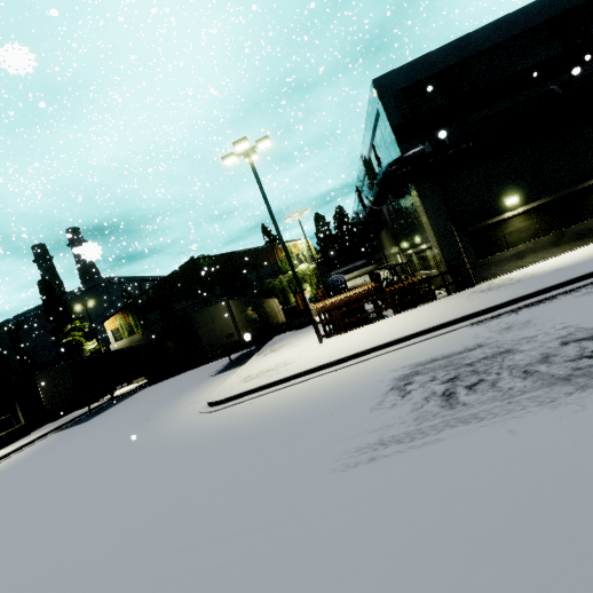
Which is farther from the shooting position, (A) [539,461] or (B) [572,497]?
(A) [539,461]

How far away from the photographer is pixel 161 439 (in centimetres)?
1199

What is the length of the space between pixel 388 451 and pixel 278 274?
3159cm

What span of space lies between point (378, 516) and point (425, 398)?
134 inches

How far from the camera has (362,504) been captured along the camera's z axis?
484 cm

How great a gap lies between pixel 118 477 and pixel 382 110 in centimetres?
1870

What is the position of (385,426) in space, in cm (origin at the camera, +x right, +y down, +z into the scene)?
(163, 241, 688)

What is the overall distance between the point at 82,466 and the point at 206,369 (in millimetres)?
15127

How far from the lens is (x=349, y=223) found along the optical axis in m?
67.8

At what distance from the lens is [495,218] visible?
17.9 metres

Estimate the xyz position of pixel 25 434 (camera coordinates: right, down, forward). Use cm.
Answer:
(-1985, 1009, 2578)

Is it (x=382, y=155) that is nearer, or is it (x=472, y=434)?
(x=472, y=434)

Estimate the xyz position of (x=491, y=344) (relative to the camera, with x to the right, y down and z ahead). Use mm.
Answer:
(4784, 1170, 9291)

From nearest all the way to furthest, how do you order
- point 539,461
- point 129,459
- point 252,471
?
1. point 539,461
2. point 252,471
3. point 129,459

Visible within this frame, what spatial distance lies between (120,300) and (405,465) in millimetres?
61377

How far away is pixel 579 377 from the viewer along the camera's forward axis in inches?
241

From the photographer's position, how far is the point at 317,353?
50.1 ft

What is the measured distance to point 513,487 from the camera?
4.22 meters

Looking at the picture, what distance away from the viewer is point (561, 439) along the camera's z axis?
15.6ft

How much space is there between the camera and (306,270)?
3620cm

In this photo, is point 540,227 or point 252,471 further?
point 540,227

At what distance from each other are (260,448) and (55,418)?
94.3ft

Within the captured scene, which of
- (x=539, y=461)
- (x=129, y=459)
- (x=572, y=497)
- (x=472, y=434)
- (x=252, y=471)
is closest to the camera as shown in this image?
(x=572, y=497)
